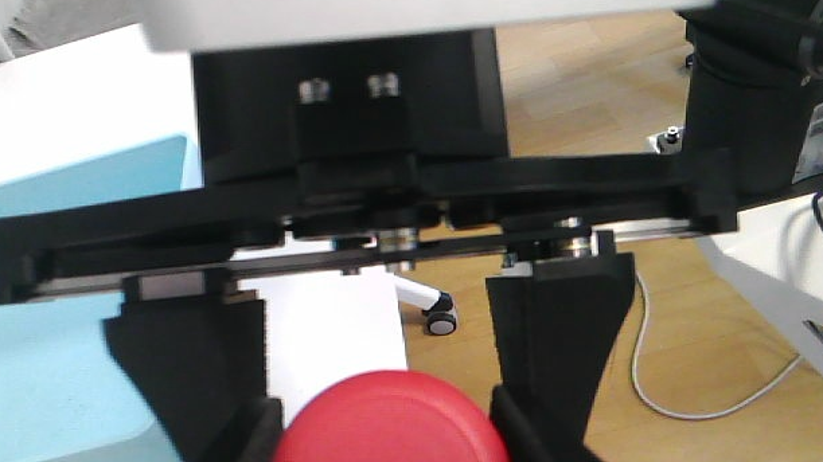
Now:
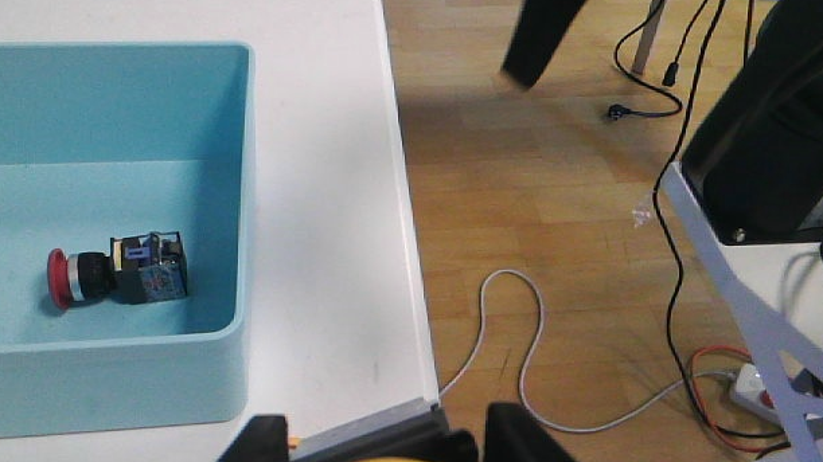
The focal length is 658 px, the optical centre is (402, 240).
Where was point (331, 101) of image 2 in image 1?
hidden
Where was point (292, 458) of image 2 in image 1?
on the gripper
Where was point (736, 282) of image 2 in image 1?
[725, 257]
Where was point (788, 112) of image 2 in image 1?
[721, 63]
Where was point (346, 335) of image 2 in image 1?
[320, 390]
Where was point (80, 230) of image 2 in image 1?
[85, 332]
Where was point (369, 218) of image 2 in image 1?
hidden
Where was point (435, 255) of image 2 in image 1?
hidden
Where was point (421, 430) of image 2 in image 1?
on the gripper
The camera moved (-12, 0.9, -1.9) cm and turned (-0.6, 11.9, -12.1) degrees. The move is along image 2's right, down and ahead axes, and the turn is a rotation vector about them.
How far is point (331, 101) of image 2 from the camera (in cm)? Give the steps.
Match in image 1: hidden, so can't triangulate
Depth ~ 56.0 cm
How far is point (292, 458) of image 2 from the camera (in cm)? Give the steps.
Match in image 1: it moves with the camera, so can't triangulate
Depth ~ 10.3 cm
